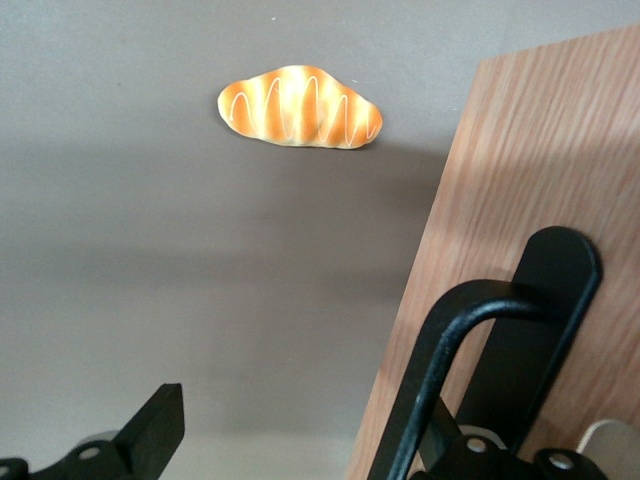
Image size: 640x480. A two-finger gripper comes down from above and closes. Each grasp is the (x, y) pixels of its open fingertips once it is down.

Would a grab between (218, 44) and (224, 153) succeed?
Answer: No

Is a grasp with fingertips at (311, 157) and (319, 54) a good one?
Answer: Yes

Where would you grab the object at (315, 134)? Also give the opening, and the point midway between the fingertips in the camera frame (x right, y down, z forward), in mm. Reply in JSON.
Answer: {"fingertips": [[299, 157], [305, 52]], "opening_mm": 84, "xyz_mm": [-17, -117, 327]}

